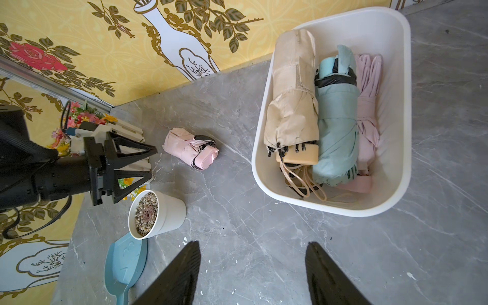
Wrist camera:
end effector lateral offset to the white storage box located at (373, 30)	16 centimeters to the right.
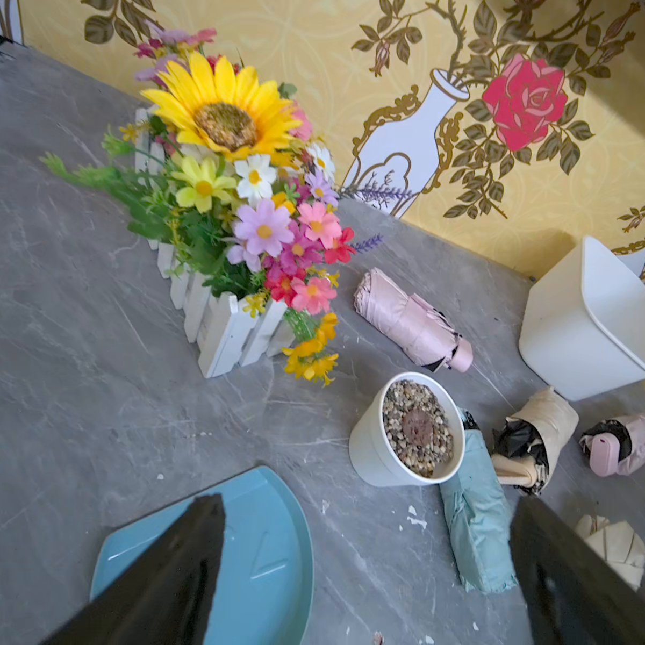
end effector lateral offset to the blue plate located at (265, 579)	7 centimeters to the left.
